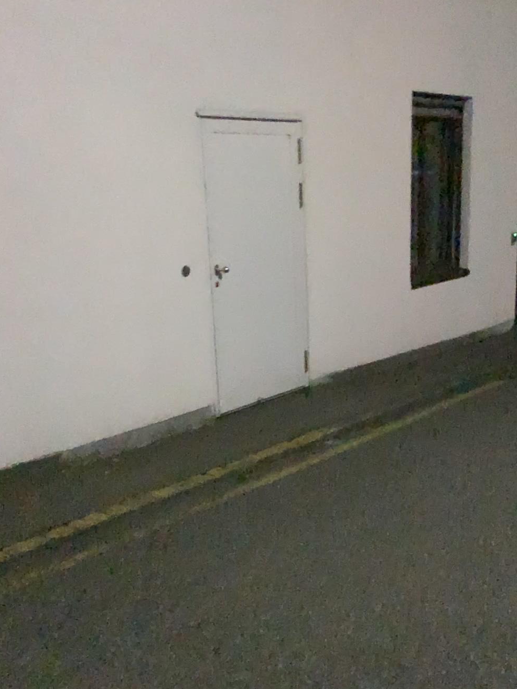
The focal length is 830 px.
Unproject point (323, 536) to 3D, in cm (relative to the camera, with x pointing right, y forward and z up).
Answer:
(31, 397, -93)

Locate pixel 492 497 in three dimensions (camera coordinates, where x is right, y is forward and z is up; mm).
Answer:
(1251, 4371, -818)

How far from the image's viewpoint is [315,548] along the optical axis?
383 centimetres

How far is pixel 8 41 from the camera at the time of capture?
4.47 meters

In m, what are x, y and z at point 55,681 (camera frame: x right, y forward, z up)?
(-0.69, 2.79, -1.15)

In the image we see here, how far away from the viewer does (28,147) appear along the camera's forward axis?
181 inches

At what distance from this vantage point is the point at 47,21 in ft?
15.3

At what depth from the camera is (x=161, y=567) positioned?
146 inches

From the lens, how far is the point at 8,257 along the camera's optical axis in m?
4.55

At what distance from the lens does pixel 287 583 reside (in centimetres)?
347

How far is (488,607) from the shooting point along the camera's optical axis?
124 inches

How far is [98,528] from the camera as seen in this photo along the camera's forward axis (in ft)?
13.8
